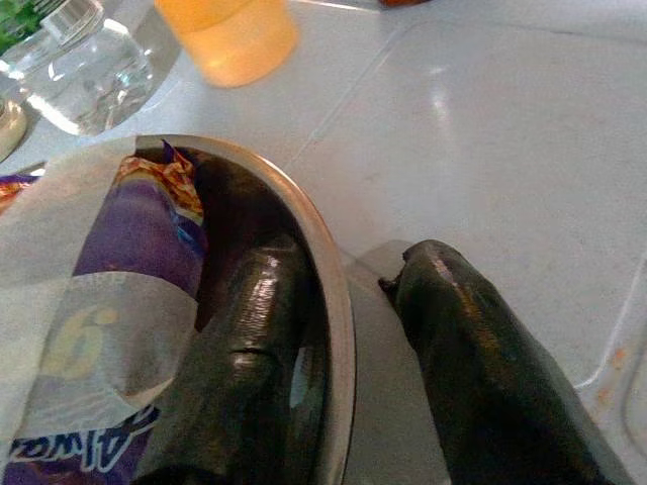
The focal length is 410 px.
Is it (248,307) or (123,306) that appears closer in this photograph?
(248,307)

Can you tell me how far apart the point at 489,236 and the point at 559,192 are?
0.077 feet

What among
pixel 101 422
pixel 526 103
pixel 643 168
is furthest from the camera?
pixel 526 103

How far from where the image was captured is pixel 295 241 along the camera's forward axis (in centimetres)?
9.1

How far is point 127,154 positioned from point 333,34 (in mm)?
111

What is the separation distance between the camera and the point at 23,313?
9.1 centimetres

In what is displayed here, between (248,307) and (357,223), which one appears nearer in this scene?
(248,307)

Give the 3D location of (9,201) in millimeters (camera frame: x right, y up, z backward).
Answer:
(-82, 10, -106)

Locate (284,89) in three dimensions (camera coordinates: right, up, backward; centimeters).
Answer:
(-1.7, 6.6, -17.8)

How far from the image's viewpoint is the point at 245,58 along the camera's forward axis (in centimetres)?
18.2

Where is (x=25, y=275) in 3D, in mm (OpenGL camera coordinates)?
(-70, -8, -96)

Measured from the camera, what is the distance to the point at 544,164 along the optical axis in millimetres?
118

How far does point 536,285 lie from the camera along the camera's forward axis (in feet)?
0.33

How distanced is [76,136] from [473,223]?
8.17 inches

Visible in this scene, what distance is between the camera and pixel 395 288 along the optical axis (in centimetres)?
10.4

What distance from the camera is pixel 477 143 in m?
0.13

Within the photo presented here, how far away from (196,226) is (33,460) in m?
0.07

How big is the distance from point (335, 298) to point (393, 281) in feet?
0.10

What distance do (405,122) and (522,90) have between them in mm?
39

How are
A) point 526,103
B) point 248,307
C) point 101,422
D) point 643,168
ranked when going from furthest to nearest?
point 526,103 → point 643,168 → point 101,422 → point 248,307

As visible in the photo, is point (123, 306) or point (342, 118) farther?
point (342, 118)

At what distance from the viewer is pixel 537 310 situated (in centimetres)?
9.6

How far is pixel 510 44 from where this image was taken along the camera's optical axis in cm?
14.6
